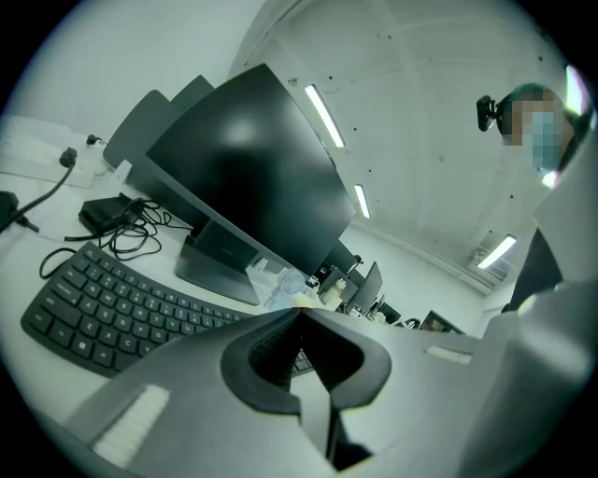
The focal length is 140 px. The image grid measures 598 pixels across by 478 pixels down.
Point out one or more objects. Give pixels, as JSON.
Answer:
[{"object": "keyboard", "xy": [103, 308]}]

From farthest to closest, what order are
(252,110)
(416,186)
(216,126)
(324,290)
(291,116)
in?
(416,186)
(324,290)
(291,116)
(252,110)
(216,126)

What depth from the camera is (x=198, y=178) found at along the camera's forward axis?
0.682 ft

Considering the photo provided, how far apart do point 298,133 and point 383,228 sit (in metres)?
5.082

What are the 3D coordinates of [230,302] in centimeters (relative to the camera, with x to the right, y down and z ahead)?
(-14.1, 13.4, 25.9)

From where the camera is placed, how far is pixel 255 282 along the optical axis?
0.450m

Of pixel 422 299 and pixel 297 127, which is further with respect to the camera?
pixel 422 299

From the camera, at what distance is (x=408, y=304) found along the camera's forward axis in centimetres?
307.0

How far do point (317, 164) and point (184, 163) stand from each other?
0.964 ft

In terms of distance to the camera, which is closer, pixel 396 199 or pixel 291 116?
pixel 291 116

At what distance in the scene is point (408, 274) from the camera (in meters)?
3.448

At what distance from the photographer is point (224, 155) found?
21.8cm

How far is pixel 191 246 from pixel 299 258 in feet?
0.964

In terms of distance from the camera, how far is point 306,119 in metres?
0.277

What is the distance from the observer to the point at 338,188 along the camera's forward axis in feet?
1.357

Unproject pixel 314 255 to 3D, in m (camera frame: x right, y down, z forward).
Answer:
(0.051, 0.056, 0.454)

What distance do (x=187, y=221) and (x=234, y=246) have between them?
191mm

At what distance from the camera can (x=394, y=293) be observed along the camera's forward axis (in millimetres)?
3355
